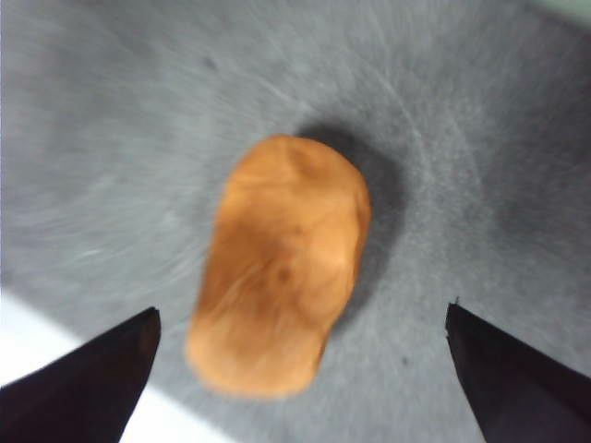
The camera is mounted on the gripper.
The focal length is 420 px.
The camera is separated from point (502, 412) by 94 millimetres.
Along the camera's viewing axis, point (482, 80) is 157 millimetres out.
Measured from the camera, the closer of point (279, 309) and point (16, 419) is point (16, 419).
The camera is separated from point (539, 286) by 160 millimetres.
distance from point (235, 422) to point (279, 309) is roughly 93 millimetres
